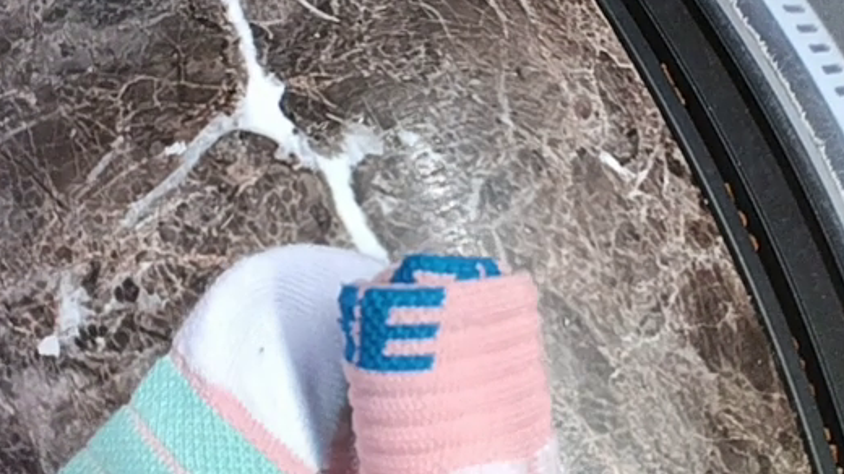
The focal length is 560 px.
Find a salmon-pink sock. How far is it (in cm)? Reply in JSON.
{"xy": [443, 349], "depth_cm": 8.2}
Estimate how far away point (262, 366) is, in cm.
9.6
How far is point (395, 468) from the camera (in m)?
0.080
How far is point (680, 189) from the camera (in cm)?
15.3
